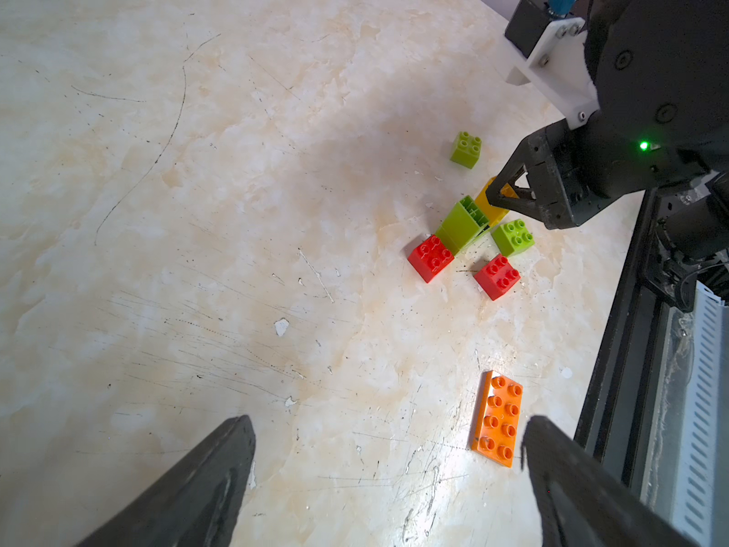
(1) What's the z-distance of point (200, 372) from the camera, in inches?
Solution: 9 inches
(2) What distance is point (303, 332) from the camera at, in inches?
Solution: 10 inches
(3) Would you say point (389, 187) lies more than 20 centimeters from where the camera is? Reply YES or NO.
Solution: YES
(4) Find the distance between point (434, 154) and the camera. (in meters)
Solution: 0.37 meters
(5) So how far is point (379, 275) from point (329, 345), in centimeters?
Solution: 8 centimeters
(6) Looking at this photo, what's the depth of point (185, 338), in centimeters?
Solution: 24 centimeters
